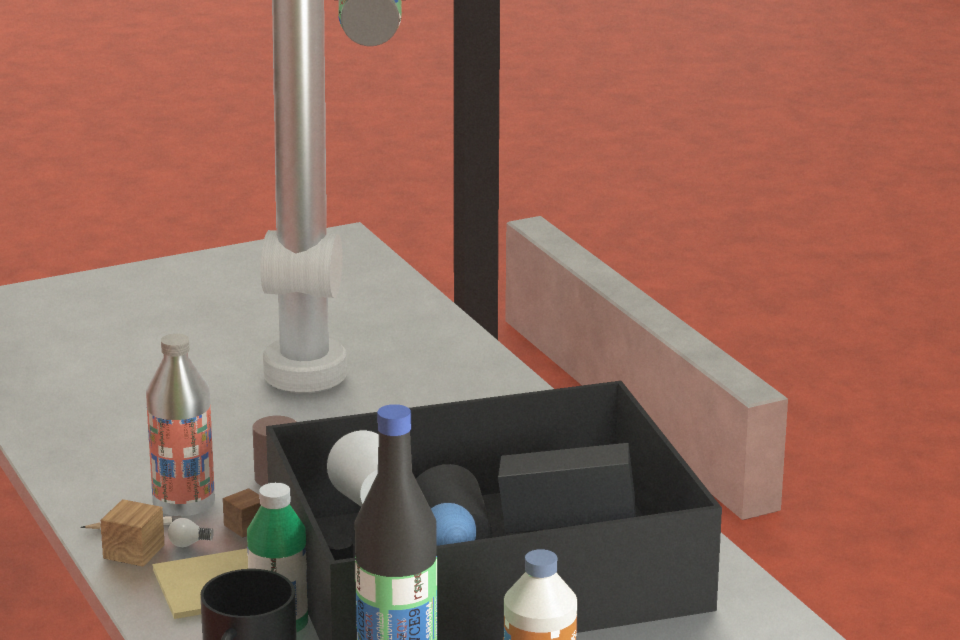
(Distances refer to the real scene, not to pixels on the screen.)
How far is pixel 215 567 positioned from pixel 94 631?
3.703 ft

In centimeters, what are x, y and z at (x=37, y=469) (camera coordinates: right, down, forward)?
(-50.0, 16.9, 268.2)

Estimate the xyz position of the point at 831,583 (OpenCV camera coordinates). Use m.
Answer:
(0.545, 0.408, 3.674)

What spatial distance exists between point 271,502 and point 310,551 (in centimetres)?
7.0

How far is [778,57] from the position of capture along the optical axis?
6027mm

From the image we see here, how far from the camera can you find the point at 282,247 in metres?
2.808

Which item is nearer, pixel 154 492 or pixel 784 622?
pixel 784 622

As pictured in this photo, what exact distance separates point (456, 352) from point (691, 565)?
2.191ft

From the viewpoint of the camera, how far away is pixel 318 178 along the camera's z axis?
2782 millimetres

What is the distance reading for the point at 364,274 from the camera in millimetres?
3188

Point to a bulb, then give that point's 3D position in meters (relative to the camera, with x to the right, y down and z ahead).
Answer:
[187, 532], at (-0.309, 0.225, 2.508)

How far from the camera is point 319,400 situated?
2843mm

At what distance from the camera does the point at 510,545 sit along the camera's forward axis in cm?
230.7

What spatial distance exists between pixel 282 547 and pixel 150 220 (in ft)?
9.102

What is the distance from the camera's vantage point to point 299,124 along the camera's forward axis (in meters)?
2.748

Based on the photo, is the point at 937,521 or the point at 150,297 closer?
the point at 150,297

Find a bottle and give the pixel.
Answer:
(180,432)

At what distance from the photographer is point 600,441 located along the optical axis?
2.640 m
